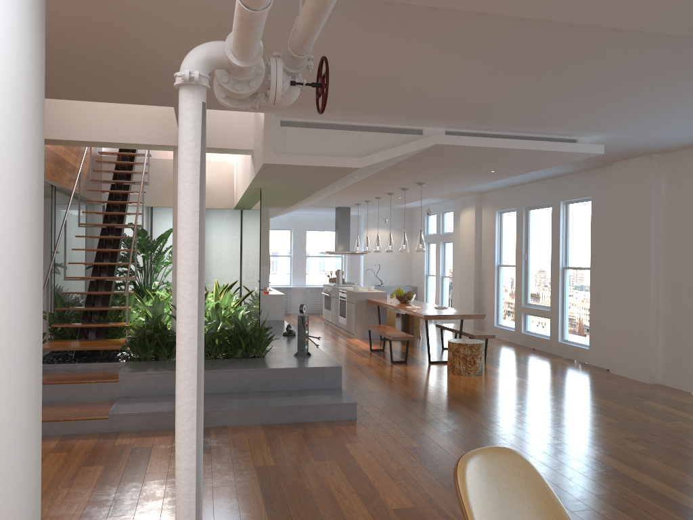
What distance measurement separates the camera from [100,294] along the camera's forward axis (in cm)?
690

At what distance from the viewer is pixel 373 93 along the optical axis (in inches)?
181

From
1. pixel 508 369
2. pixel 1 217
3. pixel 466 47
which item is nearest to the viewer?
pixel 1 217

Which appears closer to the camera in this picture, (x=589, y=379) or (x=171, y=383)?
(x=171, y=383)

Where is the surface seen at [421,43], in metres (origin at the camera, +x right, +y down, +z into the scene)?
(0.44, -1.26, 3.51)

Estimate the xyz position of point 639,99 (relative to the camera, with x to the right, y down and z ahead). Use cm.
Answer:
(229, -125, 468)

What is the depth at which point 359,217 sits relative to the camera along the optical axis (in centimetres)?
1563

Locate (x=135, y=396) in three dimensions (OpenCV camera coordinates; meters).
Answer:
(-1.94, 1.25, 5.50)

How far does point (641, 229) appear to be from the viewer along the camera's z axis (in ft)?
23.7

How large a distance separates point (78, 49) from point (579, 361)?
750 cm

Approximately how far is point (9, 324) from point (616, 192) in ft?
24.1

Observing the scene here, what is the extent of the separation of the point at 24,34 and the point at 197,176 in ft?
2.45

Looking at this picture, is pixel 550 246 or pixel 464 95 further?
pixel 550 246

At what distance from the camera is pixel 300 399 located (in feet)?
17.9

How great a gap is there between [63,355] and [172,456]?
9.46 ft

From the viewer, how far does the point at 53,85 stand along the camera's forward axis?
4.48m

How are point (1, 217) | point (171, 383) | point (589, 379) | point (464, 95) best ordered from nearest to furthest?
point (1, 217)
point (464, 95)
point (171, 383)
point (589, 379)

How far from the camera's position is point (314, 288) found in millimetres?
15461

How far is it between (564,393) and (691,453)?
2.03 meters

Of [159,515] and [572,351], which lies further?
[572,351]

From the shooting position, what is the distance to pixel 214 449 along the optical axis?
4507 millimetres

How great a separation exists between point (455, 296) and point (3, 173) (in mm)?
11389

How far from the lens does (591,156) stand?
619 cm
